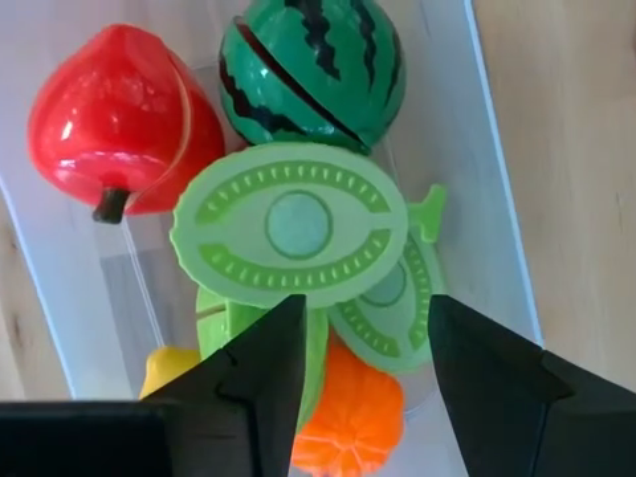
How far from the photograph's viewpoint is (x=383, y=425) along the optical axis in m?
0.160

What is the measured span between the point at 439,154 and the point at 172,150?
112 mm

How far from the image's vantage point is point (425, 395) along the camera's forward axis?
197 mm

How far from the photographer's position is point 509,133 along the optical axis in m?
0.188

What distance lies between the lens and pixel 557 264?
7.62 inches

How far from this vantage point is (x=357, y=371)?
157 mm

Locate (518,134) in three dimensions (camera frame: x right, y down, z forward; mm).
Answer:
(90, -47, 188)

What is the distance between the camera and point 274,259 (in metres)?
0.124

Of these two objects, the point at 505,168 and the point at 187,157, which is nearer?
the point at 187,157

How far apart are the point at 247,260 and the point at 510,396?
0.077 metres

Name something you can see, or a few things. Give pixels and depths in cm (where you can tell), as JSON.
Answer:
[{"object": "striped watermelon", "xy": [312, 66], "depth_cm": 12.7}, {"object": "yellow lemon", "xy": [168, 374]}, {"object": "round green slice", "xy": [292, 232], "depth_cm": 12.4}, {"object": "red pepper", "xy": [122, 119], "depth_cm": 13.4}]

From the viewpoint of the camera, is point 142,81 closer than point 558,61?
Yes

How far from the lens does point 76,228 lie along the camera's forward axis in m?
0.189

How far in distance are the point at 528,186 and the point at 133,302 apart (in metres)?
0.185

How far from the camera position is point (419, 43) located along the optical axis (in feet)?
0.604

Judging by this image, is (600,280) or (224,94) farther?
(600,280)

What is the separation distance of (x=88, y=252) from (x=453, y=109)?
0.172 m

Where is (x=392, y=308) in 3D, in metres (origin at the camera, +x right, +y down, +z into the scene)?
(0.027, 0.025, 0.155)
